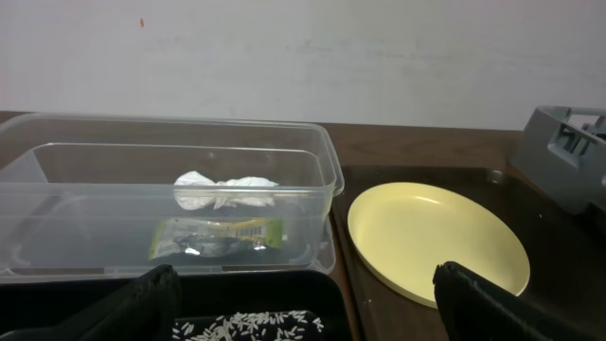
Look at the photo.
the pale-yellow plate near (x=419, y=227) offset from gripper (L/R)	Right: 13 centimeters.
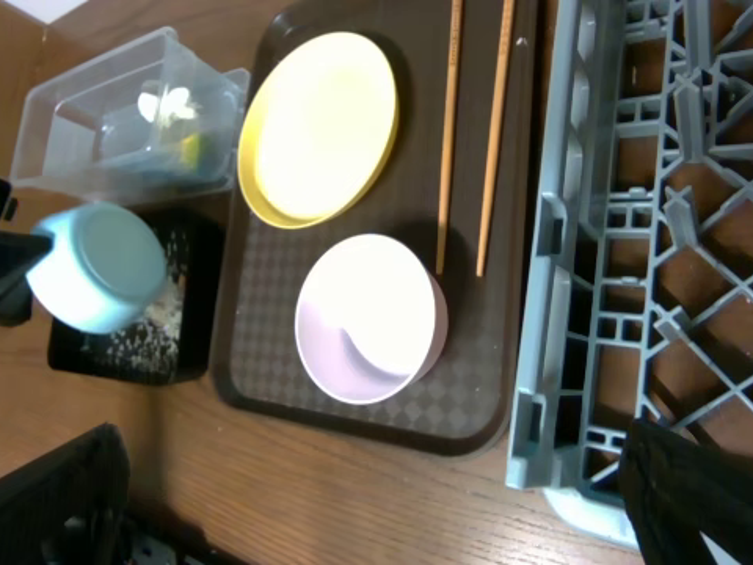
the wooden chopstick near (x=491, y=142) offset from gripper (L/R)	Right: 9 centimeters.
